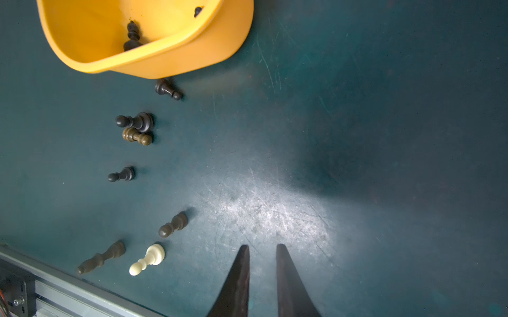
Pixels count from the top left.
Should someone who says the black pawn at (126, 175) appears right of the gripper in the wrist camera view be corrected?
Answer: Yes.
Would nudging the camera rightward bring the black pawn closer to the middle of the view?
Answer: No.
